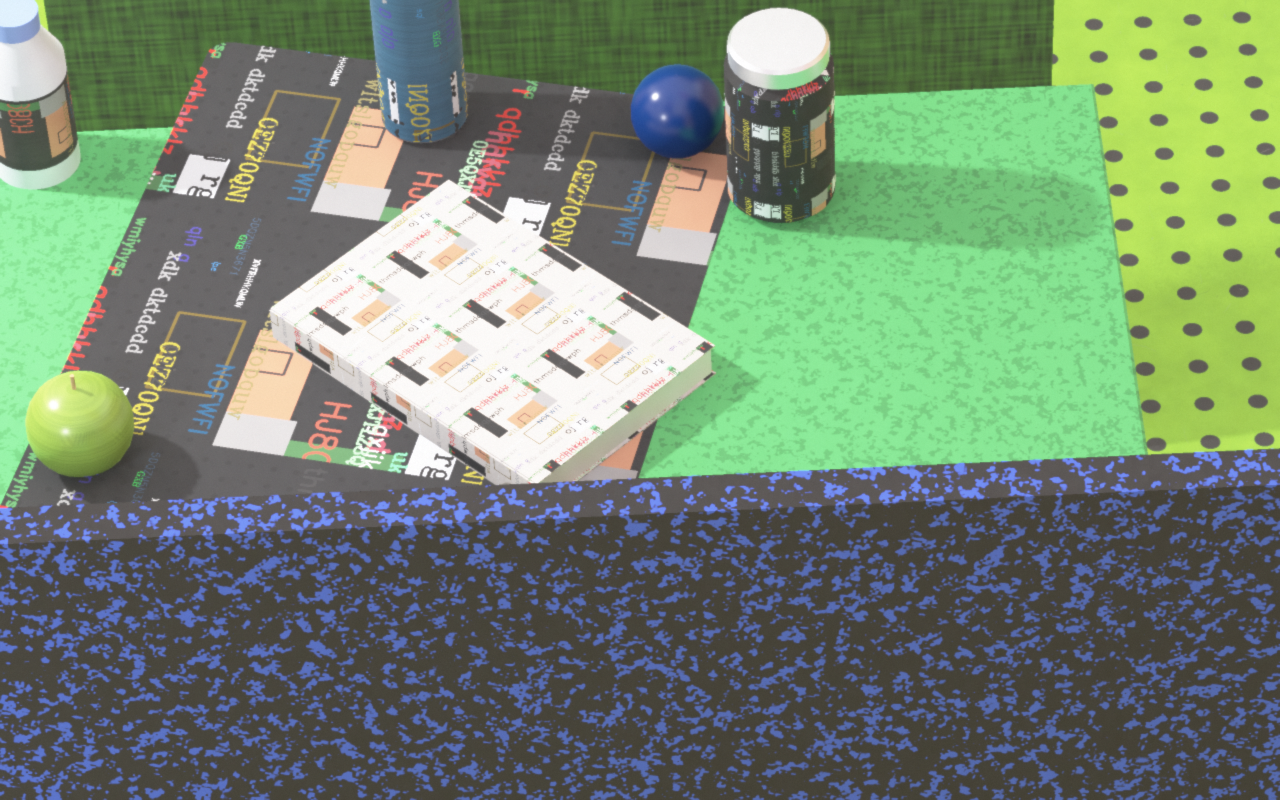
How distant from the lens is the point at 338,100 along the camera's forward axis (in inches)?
116.69

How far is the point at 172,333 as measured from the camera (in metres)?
2.821

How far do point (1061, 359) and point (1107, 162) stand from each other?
112.9 cm

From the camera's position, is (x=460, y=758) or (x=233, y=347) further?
(x=233, y=347)

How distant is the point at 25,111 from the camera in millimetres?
2872

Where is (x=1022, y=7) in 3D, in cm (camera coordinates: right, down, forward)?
(26.6, -27.3, 333.2)

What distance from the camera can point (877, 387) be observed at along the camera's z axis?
2.768 metres

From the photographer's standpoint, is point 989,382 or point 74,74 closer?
point 989,382

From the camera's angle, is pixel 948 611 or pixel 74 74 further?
pixel 74 74

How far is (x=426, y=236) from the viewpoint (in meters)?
2.839

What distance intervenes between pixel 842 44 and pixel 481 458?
0.730 meters

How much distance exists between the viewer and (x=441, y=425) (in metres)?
2.730

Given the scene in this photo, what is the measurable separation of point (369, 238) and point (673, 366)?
214mm

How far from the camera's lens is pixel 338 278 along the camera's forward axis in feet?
9.239

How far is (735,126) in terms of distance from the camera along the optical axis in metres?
2.826

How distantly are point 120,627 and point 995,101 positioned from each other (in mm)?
1134

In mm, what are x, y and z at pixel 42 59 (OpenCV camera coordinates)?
(-357, -203, 2860)
